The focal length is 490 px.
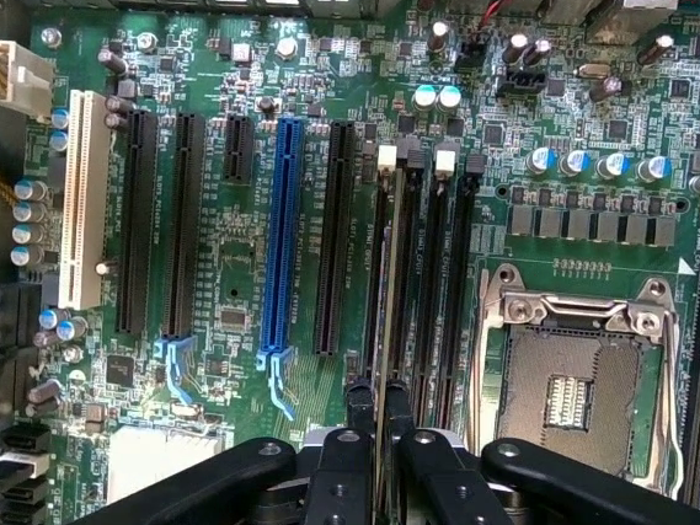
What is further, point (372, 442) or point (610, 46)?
point (610, 46)

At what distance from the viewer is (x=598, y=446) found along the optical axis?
0.617 feet

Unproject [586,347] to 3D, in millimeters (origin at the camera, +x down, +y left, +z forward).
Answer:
(32, -90, 187)

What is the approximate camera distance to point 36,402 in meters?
0.193

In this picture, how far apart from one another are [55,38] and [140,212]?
0.082 meters

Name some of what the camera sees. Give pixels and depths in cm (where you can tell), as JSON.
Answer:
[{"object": "motherboard", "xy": [239, 269], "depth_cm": 19.7}, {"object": "white latch", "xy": [386, 154], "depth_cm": 17.3}, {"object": "empty processor socket", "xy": [572, 379], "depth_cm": 18.8}, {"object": "ram", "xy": [386, 330]}]

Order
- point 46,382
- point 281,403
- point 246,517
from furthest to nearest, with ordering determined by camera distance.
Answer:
1. point 46,382
2. point 281,403
3. point 246,517

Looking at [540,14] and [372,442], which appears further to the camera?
[540,14]

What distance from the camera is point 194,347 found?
0.199 metres

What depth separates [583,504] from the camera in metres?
0.088

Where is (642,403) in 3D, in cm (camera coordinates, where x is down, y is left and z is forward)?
(5.4, -11.2, 18.7)

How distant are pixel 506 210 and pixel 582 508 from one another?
12.1cm

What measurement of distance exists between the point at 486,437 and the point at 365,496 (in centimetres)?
12.1

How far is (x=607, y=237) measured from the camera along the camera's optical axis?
0.181m

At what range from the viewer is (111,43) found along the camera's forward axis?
196 millimetres

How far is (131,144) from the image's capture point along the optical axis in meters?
0.186

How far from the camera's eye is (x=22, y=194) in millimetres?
191

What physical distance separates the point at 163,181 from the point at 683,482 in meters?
0.235
